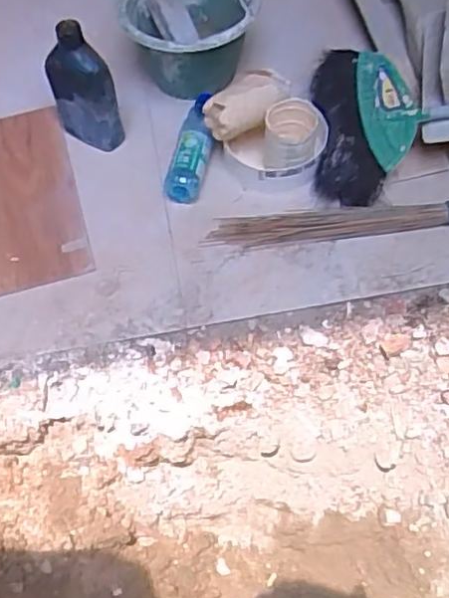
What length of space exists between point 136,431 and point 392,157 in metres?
0.56

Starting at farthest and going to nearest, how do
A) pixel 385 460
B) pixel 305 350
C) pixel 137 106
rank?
pixel 137 106
pixel 305 350
pixel 385 460

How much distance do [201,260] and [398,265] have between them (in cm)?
30.4

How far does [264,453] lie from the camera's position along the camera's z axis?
86.5cm

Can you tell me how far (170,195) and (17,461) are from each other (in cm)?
48.1

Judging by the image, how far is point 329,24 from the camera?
1.26 m

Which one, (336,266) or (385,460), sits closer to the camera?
(385,460)

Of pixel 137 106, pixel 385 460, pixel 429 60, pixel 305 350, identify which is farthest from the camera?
pixel 137 106

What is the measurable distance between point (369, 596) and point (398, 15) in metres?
0.96

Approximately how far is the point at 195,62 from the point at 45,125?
11.44 inches

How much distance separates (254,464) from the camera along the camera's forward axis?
891mm

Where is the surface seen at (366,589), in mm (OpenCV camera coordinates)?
(193, 394, 852)

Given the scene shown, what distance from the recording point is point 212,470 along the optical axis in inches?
35.50

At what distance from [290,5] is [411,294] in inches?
26.99

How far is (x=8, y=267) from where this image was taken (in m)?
1.01

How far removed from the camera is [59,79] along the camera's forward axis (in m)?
1.05

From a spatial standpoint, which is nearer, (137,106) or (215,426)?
(215,426)

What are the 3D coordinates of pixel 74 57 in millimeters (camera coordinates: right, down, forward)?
(-233, -374, 998)

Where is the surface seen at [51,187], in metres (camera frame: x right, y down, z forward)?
(-0.292, -0.187, 1.073)

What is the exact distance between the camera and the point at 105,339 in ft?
3.12

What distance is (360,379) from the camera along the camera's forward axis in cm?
90.6

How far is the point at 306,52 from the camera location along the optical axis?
4.156 ft

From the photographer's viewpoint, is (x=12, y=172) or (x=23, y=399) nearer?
(x=23, y=399)
